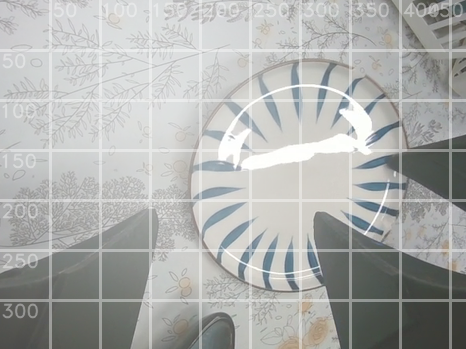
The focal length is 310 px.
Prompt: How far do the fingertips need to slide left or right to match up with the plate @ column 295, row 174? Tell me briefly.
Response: Should be 5.4cm to the right.

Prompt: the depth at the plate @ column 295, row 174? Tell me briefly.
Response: I'd say 28.8cm.

